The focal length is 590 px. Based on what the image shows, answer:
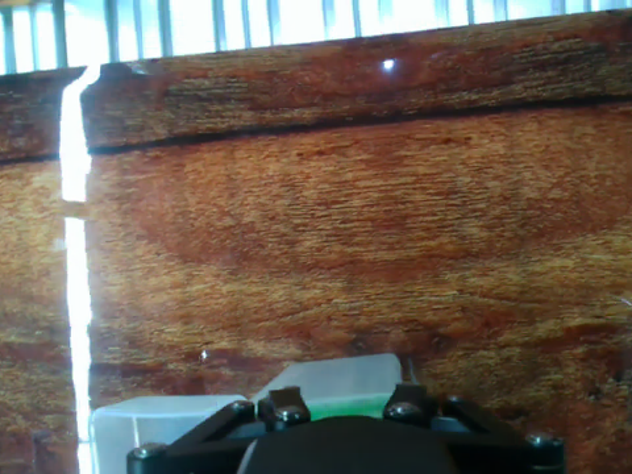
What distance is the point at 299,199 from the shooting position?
16.65 inches

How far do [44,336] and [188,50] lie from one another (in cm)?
23.2

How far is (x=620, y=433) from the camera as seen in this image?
15.35 inches

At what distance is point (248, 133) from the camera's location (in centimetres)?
42.9

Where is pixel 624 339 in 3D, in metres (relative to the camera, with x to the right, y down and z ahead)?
(0.208, 0.069, 0.390)

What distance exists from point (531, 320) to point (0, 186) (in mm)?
394

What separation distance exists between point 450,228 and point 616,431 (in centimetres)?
17.5

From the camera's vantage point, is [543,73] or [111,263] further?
[111,263]

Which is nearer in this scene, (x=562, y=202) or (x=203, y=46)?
(x=562, y=202)

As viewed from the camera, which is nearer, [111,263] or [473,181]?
[473,181]

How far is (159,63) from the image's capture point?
17.26 inches

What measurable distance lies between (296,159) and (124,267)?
14.7 centimetres

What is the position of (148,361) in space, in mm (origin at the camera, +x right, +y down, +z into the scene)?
(-120, 89, 438)

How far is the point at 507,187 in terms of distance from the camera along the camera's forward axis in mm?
402

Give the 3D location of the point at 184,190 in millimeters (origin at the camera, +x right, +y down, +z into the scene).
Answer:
(-94, -34, 435)

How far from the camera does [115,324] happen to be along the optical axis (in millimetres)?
442

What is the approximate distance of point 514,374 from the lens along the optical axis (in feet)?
1.31

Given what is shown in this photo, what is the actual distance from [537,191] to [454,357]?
5.03 inches

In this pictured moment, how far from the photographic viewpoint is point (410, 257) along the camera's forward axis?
16.19 inches

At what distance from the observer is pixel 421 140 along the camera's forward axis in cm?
41.1

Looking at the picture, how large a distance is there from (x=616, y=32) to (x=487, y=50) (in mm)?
87
